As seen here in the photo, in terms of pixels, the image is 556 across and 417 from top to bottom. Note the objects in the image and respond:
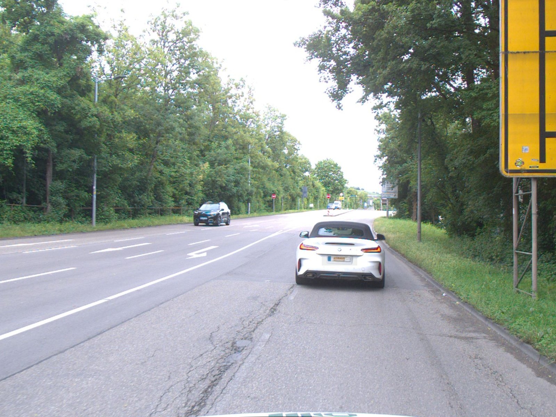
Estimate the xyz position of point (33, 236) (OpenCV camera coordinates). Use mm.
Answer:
(-10120, 1121, 23354)

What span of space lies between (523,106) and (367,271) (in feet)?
12.7

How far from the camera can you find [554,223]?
13.9 meters

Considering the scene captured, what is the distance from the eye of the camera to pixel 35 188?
27.1m

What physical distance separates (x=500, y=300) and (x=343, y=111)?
16965 mm

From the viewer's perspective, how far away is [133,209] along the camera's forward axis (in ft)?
123

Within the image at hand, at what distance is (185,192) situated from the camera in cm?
4697

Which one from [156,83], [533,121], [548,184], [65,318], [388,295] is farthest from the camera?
[156,83]

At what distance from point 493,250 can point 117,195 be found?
25774 mm

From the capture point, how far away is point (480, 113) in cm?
1335

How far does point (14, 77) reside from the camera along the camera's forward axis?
24165 mm

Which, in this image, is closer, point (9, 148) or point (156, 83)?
point (9, 148)

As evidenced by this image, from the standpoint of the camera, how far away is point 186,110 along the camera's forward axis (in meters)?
37.3

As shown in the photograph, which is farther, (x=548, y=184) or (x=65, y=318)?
(x=548, y=184)

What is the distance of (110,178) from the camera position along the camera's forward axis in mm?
32461

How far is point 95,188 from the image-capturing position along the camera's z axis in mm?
30099

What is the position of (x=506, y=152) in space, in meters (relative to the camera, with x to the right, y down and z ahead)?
(3.83, -0.90, 9.37)

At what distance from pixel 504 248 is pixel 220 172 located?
3872 centimetres

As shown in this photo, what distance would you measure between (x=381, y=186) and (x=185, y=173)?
27875mm

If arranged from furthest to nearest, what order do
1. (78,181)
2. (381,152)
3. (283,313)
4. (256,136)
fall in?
(256,136)
(381,152)
(78,181)
(283,313)

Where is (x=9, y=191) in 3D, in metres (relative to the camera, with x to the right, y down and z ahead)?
(-12.54, -0.73, 26.30)

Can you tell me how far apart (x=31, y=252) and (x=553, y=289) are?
14299 mm
